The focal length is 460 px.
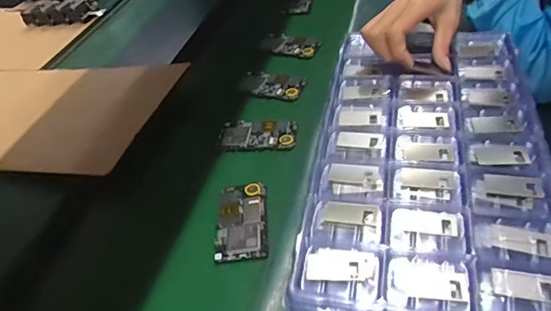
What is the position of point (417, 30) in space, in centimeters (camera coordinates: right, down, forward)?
(18.1, -15.9, 58.9)

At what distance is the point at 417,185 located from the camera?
0.410 meters

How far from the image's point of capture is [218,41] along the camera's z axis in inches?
42.83

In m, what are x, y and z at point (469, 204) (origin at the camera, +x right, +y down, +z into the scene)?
(0.161, 0.041, 0.384)

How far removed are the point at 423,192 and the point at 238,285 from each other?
0.863 ft

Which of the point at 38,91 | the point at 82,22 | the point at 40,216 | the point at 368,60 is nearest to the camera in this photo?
the point at 368,60

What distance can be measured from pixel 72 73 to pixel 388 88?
0.710 meters

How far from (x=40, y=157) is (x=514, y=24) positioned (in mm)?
781

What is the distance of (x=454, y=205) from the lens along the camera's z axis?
381 millimetres

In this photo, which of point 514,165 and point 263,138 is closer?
point 514,165

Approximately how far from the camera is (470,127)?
44.9cm

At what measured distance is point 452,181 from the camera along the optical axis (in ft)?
1.320

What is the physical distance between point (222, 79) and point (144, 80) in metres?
0.295

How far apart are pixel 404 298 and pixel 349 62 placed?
12.44 inches

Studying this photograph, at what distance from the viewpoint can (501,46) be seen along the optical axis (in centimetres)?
55.3

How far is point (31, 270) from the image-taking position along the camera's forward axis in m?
0.594

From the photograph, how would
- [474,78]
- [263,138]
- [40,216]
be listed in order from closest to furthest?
[474,78]
[263,138]
[40,216]

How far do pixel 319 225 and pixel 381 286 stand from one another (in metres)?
0.074

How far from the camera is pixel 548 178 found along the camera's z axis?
389 millimetres

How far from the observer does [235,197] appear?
2.070 ft

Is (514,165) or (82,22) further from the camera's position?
(82,22)

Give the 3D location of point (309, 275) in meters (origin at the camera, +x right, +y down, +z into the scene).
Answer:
(0.026, 0.092, 0.354)

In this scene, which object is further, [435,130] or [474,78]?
[474,78]
